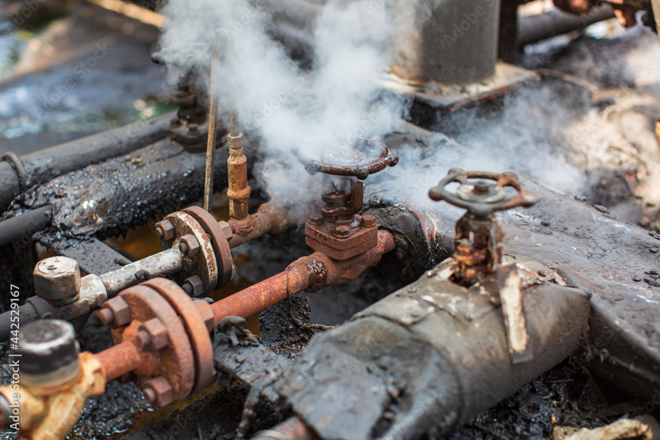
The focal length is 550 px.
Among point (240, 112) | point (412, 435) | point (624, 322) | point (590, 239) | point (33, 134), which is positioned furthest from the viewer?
point (33, 134)

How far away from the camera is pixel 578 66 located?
5.16 meters

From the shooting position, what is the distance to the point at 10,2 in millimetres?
9227

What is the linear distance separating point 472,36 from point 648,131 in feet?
5.44

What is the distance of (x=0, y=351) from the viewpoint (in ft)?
8.87

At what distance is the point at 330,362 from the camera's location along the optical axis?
153 cm

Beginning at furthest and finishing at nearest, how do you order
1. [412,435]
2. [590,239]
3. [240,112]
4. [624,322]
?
1. [240,112]
2. [590,239]
3. [624,322]
4. [412,435]

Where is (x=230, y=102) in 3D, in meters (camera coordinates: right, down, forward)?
(-0.42, -0.50, 2.36)

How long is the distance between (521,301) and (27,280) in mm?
2692

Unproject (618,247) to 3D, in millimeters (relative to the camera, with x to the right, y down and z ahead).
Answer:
(1183, 114, 2260)

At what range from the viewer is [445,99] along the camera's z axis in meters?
3.46

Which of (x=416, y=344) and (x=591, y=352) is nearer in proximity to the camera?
(x=416, y=344)

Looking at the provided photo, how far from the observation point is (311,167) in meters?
2.12

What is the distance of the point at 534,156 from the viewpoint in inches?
150

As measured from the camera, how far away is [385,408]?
143 cm

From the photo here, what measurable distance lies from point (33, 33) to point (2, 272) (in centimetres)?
682

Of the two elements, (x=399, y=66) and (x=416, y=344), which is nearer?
(x=416, y=344)

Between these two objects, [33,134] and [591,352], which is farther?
[33,134]

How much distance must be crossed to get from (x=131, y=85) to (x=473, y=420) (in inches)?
263

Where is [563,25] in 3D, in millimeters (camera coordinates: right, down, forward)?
(2268, -1888, 5348)

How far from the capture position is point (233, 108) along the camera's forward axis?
236 centimetres

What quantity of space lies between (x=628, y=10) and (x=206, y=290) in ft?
13.0

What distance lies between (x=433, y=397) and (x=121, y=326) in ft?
3.35
